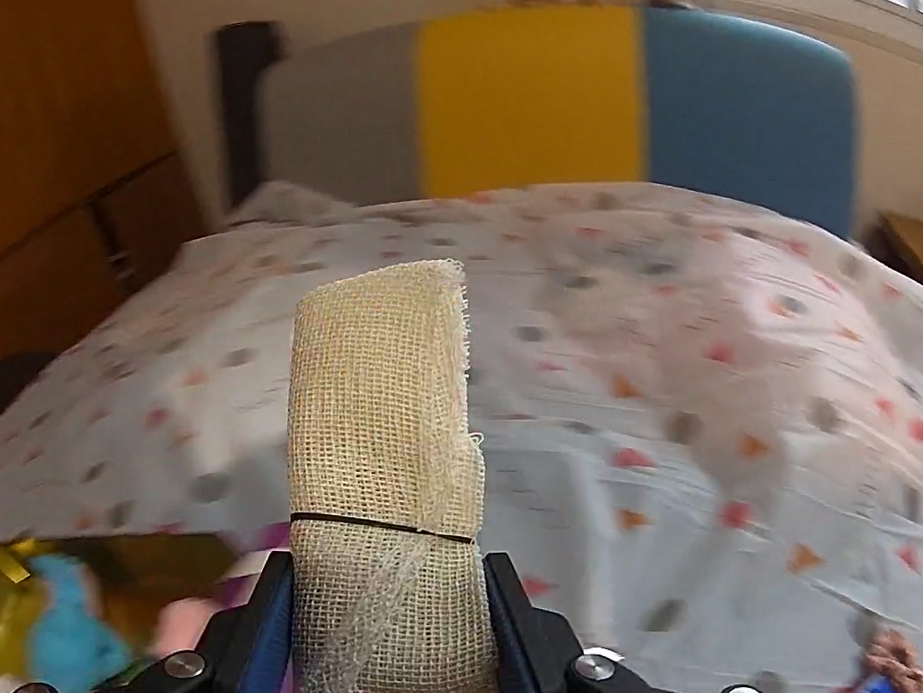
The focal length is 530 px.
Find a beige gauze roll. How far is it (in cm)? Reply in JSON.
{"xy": [391, 609], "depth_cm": 10.4}
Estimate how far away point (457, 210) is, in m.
0.81
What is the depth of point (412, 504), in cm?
11.6
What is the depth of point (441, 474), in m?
0.12
